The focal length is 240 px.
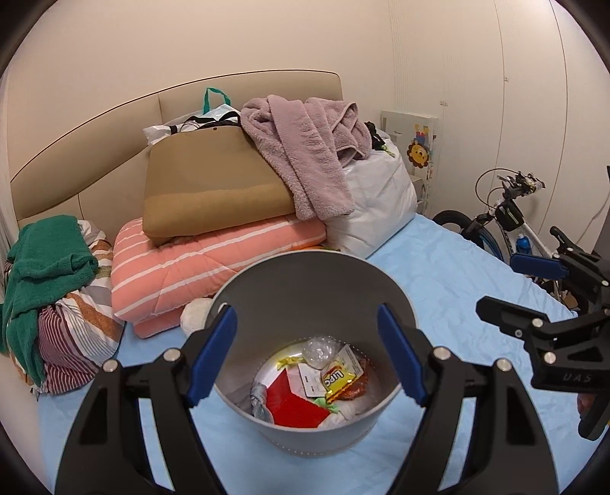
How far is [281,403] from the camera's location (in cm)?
32.4

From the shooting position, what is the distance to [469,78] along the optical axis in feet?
2.65

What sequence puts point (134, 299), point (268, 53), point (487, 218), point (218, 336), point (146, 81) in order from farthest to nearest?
point (487, 218) > point (268, 53) > point (146, 81) > point (134, 299) > point (218, 336)

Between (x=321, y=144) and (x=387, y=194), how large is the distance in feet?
0.89

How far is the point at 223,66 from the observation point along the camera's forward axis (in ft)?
2.35

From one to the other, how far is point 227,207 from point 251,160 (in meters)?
0.16

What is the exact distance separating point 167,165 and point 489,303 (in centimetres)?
66.9

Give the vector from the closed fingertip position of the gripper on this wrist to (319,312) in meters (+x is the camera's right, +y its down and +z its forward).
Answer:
(0.022, 0.073, 0.251)

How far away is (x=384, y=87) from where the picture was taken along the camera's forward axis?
48.68 inches

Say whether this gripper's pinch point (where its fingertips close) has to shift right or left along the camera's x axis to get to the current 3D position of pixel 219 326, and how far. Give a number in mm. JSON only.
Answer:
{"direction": "left", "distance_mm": 38}

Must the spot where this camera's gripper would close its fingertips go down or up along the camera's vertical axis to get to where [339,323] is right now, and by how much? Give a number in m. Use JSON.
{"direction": "down", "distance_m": 0.096}

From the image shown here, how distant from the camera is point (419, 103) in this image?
1.18 m

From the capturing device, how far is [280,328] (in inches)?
15.38

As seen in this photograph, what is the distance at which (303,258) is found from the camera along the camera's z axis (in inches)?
12.26

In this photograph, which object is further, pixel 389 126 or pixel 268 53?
pixel 389 126

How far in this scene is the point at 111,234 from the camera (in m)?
0.68

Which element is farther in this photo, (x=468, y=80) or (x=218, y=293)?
(x=468, y=80)

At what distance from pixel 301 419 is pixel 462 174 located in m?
1.49

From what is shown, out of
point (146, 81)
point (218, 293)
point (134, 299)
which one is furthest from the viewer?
point (146, 81)

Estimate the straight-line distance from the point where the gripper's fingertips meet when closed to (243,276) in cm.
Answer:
17.3

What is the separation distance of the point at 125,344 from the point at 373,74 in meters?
1.79

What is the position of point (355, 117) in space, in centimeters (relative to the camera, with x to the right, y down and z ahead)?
(14.6, -39.0, 61.3)

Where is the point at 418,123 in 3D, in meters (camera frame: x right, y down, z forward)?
(0.688, -0.772, 1.175)

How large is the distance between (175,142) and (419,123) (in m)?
1.32

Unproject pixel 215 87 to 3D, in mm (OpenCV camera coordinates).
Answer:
(-360, -631, 710)

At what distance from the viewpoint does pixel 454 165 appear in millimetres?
1182
